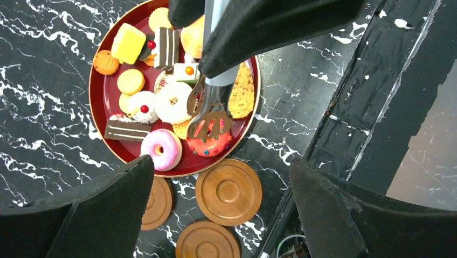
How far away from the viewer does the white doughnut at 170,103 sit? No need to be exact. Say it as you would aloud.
Thirty-seven centimetres.
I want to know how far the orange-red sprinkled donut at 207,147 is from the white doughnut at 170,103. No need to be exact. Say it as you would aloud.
Nine centimetres.
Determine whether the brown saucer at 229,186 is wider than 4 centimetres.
Yes.
